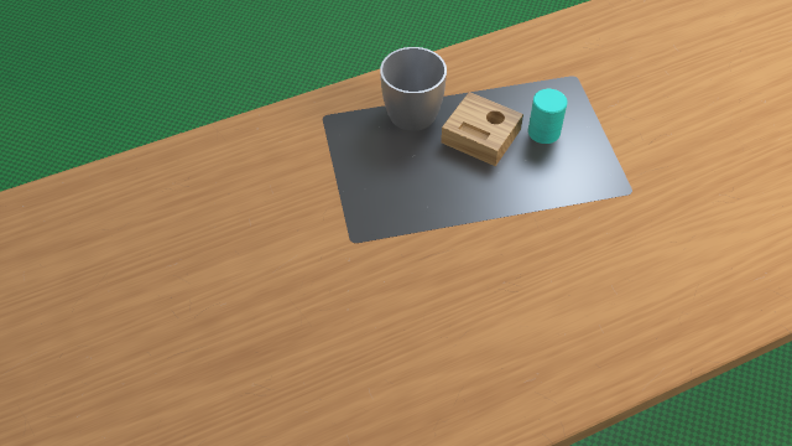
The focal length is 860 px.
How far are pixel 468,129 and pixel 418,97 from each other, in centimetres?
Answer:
7.8
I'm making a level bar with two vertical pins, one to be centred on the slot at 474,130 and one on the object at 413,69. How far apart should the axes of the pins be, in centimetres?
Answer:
9.4
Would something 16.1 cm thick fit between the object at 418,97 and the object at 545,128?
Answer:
no
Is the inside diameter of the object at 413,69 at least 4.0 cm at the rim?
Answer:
yes
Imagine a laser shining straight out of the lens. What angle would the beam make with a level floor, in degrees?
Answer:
53
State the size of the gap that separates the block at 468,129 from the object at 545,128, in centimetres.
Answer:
0.8
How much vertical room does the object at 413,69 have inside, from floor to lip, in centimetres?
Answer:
7.4
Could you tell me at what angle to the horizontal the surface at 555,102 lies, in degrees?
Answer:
0
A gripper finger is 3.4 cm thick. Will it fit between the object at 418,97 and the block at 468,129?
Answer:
no
